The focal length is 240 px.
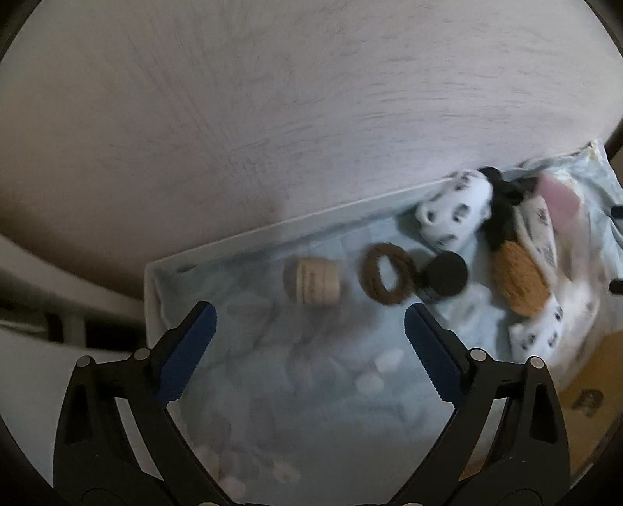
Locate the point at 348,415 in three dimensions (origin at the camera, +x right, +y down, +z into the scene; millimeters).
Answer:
(26, 120, 139)

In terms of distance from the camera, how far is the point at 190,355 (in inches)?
3.17

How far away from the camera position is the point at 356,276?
17.7 centimetres

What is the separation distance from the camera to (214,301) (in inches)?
7.08

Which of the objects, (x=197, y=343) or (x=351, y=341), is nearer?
(x=197, y=343)

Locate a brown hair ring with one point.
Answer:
[388, 278]

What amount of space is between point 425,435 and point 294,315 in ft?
0.467

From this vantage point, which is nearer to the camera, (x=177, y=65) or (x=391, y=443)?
(x=177, y=65)

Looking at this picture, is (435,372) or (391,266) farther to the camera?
(391,266)

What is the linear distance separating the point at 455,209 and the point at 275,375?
0.176 metres

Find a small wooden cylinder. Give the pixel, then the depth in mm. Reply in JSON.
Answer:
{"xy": [314, 286], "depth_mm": 170}

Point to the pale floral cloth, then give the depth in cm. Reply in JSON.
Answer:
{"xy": [296, 374], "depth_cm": 15.4}

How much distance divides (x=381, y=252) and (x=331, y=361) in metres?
0.090

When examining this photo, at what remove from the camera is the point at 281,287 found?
0.180 metres

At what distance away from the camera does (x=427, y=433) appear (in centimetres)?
12.3

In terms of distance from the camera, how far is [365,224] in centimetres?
18.9

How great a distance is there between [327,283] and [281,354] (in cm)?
6.2

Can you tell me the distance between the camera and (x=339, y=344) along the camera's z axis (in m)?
0.160

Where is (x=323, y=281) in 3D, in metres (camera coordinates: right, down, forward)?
(0.009, 0.025, 0.171)

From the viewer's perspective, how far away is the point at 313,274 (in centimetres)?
17.2

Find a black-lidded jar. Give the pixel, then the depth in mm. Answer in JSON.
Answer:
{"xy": [444, 274], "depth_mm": 148}
